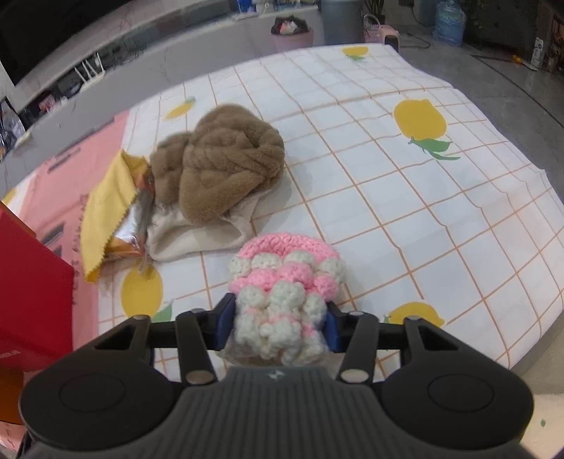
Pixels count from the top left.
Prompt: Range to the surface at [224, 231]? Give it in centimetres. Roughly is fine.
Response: 20

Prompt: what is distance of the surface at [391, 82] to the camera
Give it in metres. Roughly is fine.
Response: 0.31

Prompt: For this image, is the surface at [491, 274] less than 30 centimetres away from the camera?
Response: Yes

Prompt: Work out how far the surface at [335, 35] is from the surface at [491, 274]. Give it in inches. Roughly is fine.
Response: 61

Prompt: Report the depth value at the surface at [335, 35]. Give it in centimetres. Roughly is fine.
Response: 115

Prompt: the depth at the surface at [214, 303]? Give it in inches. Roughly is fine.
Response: 7

